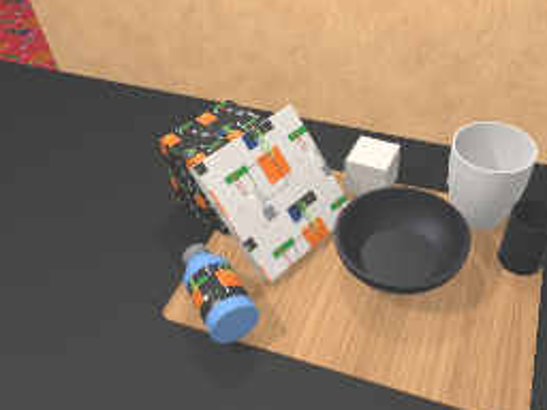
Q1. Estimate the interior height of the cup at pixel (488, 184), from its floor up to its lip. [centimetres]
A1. 10.0 centimetres.

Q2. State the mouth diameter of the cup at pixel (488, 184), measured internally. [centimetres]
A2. 8.7 centimetres.

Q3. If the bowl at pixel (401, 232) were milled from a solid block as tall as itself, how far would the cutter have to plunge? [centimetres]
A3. 4.0 centimetres.

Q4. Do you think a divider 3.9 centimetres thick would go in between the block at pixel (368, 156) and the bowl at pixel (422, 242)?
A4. No.

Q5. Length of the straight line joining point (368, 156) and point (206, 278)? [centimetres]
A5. 25.5 centimetres.

